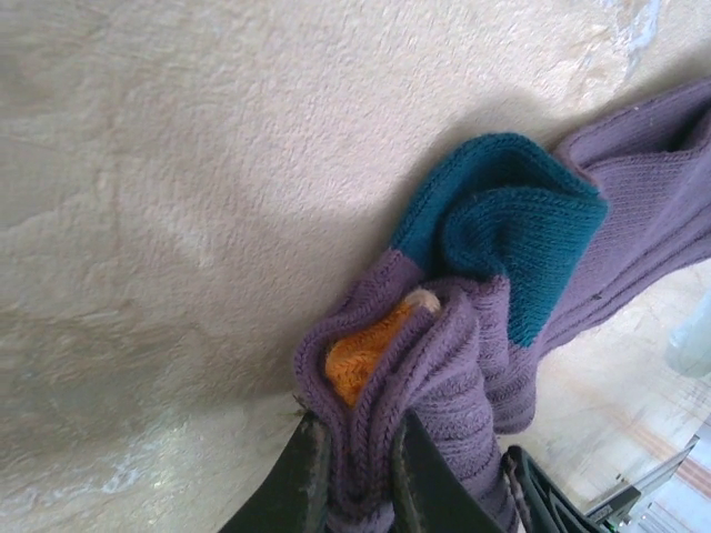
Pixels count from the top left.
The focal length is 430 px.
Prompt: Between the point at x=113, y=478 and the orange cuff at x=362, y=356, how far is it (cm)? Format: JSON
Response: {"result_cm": 5.6}

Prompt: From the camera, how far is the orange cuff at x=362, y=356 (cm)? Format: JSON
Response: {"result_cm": 8.3}

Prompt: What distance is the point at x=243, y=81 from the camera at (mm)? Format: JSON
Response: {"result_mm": 65}

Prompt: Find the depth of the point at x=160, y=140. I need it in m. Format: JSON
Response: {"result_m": 0.063}

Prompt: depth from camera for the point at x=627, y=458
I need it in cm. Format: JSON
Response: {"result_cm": 37.8}

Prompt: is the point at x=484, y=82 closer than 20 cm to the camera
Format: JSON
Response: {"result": true}

